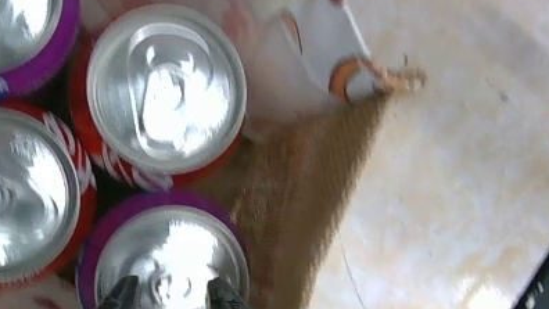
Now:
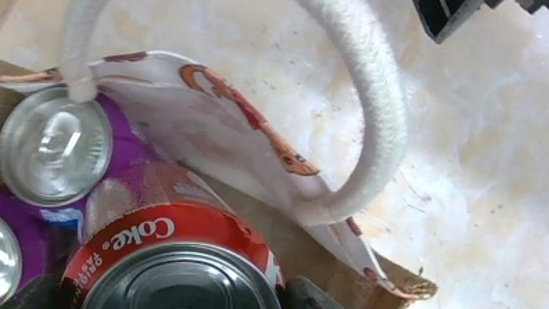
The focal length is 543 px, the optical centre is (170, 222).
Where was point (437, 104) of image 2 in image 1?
hidden
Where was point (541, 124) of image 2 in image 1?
[430, 31]
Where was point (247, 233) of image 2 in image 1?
moved
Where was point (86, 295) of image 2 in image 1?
moved
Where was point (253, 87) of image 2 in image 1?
out of view
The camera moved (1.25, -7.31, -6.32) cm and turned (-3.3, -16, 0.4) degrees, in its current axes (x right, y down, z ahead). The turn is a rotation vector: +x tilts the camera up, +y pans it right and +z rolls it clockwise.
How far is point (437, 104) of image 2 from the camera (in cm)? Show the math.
Match in image 1: hidden, so can't triangulate
Estimated depth ≈ 32.6 cm
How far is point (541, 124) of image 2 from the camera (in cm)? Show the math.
Match in image 1: (430, 31)
Lens distortion: small
Corrected for the turn = (430, 31) rotated by (3.3, 16, -0.4) degrees = (661, -52)
Parallax in y = -52 - 124 = -176 px
Pixels from centre = -52 - 222 = -274 px
Depth = (focal length × move down - pixels from centre × move ahead) / parallax = (543 × (-7.31) - (-274) × (-6.32)) / (-176) = (-3969.33 - 1731.68) / (-176) = -5701.01 / (-176) = 32.4 cm
